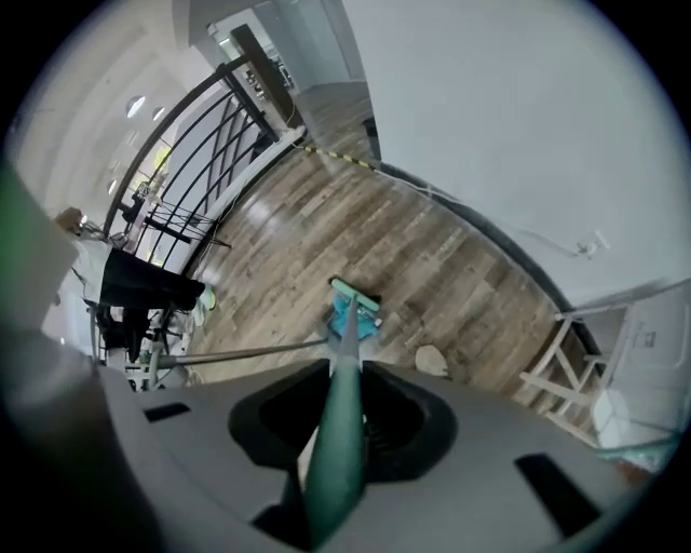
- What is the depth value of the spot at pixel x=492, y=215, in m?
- Approximately 0.548 m.
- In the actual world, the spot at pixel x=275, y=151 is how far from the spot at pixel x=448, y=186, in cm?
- Approximately 156.3 cm.
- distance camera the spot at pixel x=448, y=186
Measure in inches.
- Approximately 25.2 in.
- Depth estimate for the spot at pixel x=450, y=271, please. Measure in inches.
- Approximately 26.5 in.
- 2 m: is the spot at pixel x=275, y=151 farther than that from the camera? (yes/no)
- No.
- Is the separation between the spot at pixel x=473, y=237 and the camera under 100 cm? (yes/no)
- Yes.
